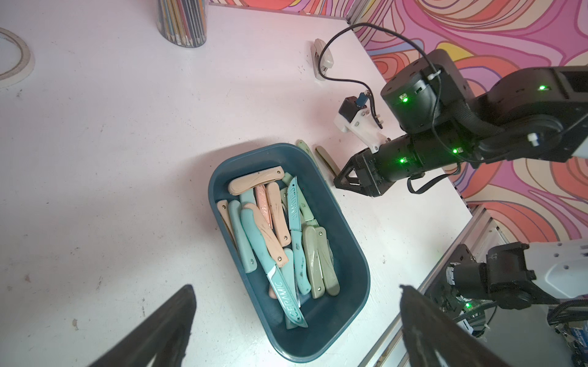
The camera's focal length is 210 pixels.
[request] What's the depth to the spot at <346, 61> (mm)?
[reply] 599 millimetres
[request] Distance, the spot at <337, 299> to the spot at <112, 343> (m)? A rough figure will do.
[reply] 0.26 metres
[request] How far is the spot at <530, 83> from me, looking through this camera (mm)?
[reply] 199 millimetres
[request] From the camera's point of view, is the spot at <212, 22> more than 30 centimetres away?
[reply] yes
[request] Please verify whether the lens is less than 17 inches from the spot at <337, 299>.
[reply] yes
